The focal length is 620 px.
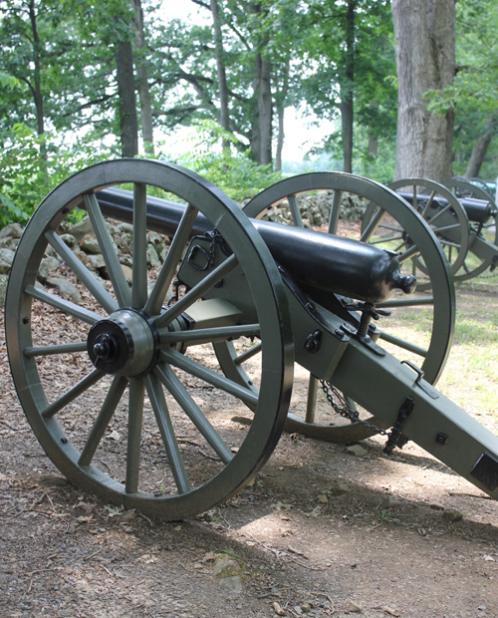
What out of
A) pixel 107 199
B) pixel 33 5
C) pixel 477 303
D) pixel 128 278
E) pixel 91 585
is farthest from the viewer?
pixel 33 5

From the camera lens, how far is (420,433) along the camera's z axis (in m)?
2.56

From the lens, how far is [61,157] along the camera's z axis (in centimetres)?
732

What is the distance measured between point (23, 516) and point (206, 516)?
2.53ft

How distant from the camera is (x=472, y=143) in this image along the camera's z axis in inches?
1380

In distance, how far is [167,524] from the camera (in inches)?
102

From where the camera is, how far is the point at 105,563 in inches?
90.4

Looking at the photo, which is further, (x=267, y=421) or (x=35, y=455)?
(x=35, y=455)

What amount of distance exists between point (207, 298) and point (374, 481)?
4.17 ft

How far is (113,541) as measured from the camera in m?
2.43

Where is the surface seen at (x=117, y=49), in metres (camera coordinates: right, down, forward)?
(-2.92, -5.74, 13.68)

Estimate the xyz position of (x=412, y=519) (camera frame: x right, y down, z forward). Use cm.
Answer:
(73, 94, 277)

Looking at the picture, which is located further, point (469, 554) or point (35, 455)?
point (35, 455)

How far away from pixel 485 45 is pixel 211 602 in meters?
18.8

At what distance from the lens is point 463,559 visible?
2.45 meters

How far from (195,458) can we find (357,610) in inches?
55.9

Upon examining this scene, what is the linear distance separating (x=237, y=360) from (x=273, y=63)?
23.1m

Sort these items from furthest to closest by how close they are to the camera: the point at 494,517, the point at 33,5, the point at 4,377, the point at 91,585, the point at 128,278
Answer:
1. the point at 33,5
2. the point at 128,278
3. the point at 4,377
4. the point at 494,517
5. the point at 91,585

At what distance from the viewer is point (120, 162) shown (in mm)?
2496

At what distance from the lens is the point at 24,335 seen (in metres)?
2.87

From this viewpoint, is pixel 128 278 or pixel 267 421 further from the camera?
pixel 128 278

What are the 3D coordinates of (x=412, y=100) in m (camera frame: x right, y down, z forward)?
(3.11, -3.97, 11.75)

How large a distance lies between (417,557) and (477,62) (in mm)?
12383
